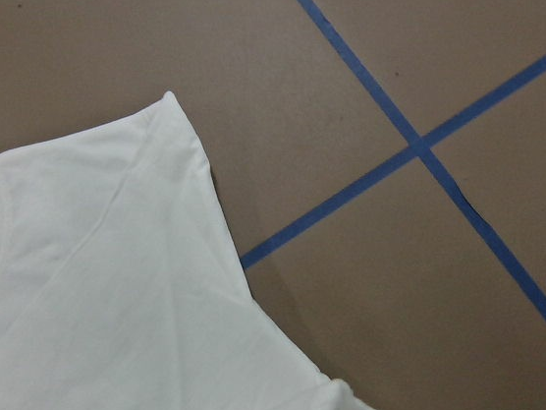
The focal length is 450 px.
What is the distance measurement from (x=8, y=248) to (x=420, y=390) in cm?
32.8

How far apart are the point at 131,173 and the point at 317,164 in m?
0.148

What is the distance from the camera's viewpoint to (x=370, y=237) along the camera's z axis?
321 millimetres

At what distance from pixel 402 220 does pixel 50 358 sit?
27.6 cm

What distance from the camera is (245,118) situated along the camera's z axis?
0.362m

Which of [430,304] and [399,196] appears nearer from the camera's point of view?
[430,304]

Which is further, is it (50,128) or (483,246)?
(50,128)

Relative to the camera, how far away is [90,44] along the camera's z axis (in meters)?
0.407

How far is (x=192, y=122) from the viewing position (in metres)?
0.369

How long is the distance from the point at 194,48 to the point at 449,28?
0.206 m

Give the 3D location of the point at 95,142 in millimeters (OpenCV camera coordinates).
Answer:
(-146, -52, 378)

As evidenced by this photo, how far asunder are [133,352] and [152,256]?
70 mm

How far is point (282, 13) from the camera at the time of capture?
382mm

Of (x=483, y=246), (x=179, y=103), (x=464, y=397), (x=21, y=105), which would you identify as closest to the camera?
(x=464, y=397)

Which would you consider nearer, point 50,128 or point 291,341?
point 291,341

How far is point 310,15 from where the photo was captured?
37.7 cm

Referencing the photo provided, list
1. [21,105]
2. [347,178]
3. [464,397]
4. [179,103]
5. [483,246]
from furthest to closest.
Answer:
[21,105], [179,103], [347,178], [483,246], [464,397]

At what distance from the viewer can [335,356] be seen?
30.4 centimetres

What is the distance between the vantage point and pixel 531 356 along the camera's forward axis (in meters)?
0.285

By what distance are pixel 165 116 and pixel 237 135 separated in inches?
2.33

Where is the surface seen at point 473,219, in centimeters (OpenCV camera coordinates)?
(14.0, 1.0, 31.3)

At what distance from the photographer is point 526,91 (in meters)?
0.329

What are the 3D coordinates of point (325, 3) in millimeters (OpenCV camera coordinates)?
(44, -167, 377)
